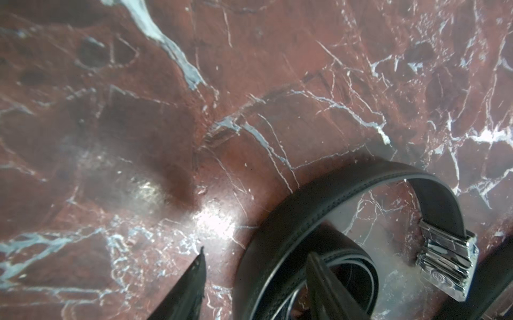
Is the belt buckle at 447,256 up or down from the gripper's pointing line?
down
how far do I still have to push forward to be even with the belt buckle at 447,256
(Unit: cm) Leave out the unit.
7.0
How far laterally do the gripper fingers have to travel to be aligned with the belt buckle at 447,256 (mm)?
right by 214
